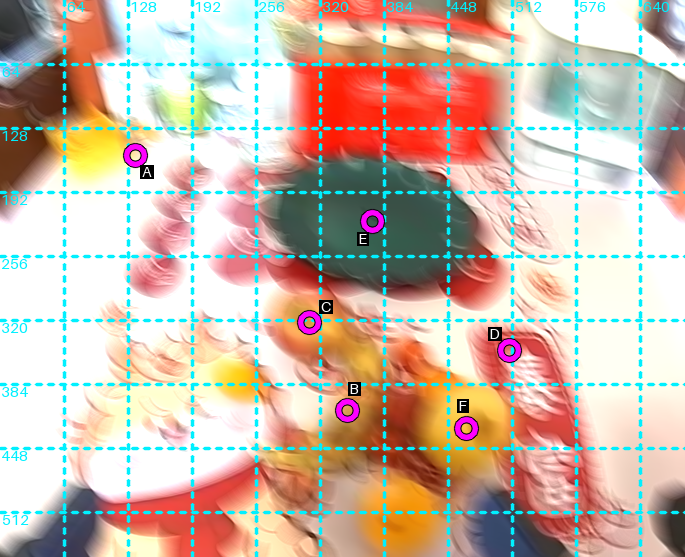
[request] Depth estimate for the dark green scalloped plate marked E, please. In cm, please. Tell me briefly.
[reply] Approximately 51.2 cm.
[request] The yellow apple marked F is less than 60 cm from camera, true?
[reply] yes
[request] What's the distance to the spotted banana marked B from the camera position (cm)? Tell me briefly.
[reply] 29.7 cm from the camera.
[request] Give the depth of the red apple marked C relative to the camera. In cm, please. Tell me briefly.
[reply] Depth: 34.5 cm.
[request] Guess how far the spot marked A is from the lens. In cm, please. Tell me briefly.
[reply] Close to 63.6 cm.
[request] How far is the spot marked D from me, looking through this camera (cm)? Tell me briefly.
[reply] Depth: 40.3 cm.
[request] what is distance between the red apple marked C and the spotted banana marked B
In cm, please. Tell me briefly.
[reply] Somewhere around 8.0 cm.
